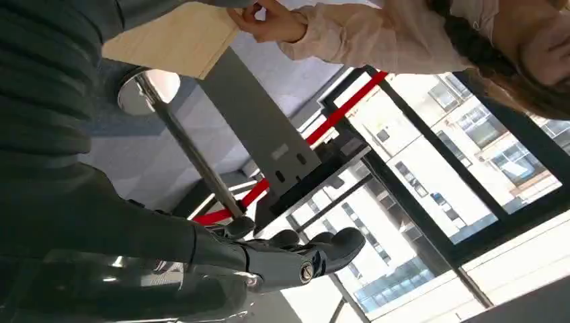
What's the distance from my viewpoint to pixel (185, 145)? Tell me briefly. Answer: Pixel (185, 145) sits 1.44 meters from the camera.
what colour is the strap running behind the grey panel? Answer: bright red
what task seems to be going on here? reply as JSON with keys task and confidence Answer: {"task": "unclear, a person is holding or touching a light wooden board near the robot hand", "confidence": "low"}
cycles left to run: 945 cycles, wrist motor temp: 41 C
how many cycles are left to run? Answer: There are 945 cycles left to run.
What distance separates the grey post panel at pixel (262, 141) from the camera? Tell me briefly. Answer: The grey post panel at pixel (262, 141) is at a depth of 1.10 meters.
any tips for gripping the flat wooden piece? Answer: pinch it by the edges, clear of the person's hand
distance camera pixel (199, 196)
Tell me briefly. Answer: In camera coordinates, pixel (199, 196) has a depth of 3.24 meters.
